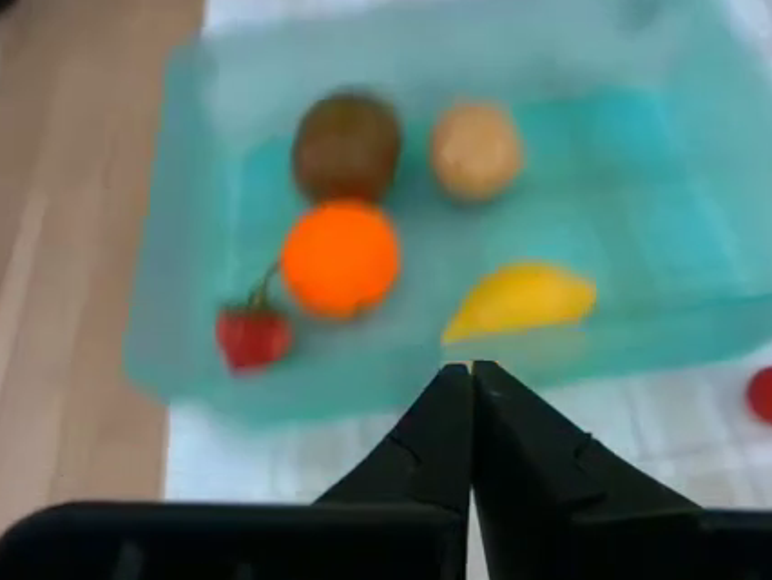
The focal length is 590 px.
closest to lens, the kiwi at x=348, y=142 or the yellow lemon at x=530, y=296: the yellow lemon
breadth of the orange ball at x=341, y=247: 4.9 centimetres
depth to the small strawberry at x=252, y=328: 23.9 centimetres
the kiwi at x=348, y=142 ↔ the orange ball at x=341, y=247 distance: 5.3 centimetres
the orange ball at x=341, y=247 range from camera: 24.6 centimetres
